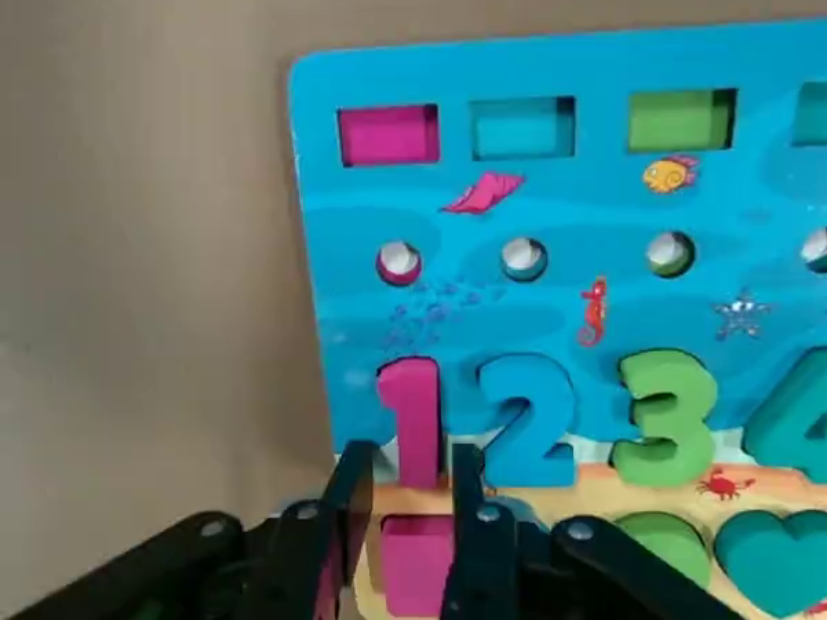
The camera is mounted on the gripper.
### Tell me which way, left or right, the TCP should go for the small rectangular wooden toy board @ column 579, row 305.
Right.

